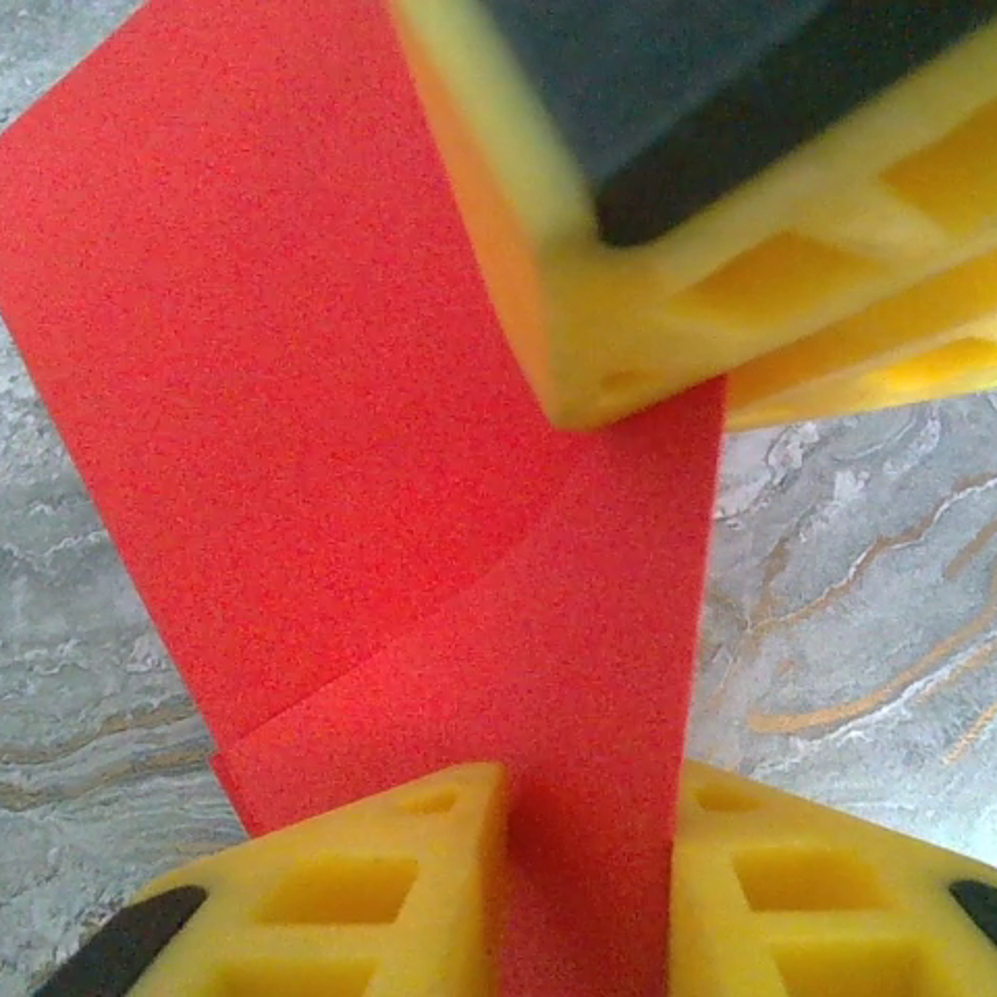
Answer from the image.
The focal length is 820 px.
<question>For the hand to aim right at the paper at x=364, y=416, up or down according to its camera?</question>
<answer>Up.</answer>
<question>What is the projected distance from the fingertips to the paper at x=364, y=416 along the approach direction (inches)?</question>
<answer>2.3 inches.</answer>
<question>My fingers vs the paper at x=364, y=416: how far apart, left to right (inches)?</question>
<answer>1.3 inches left.</answer>
